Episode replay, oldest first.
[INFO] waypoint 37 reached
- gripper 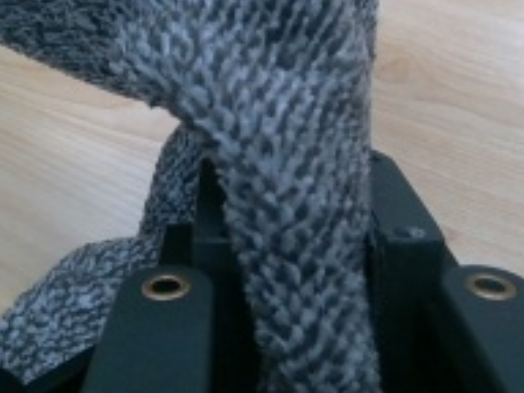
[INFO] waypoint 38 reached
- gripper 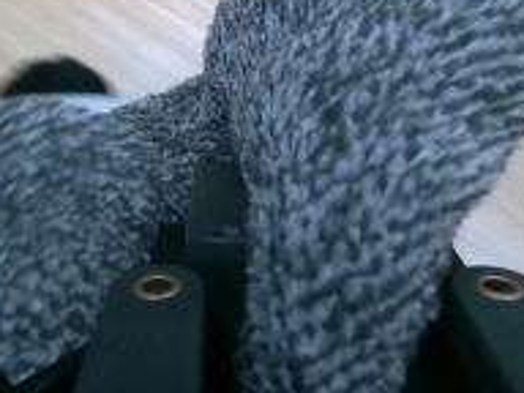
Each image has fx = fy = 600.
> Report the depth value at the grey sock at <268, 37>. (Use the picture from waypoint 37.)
75 mm.
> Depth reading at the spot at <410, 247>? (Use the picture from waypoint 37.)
76 mm.
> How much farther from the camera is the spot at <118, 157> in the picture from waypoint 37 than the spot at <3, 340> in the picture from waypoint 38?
142 mm.
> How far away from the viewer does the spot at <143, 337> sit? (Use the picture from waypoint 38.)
65 mm.
